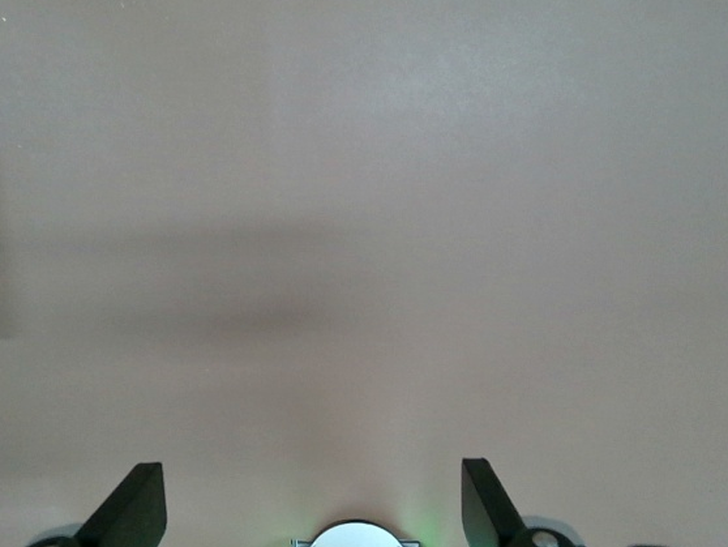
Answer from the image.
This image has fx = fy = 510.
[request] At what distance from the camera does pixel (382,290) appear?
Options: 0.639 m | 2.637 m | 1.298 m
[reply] 0.639 m
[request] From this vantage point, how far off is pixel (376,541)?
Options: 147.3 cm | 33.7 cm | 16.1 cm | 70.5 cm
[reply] 70.5 cm
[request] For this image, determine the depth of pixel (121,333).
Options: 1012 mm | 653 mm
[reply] 653 mm
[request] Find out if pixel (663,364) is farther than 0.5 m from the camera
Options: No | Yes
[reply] Yes
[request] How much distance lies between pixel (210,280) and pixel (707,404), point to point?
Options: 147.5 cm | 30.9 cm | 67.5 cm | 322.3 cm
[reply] 67.5 cm
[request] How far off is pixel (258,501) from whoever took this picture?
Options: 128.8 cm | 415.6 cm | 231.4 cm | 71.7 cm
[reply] 71.7 cm
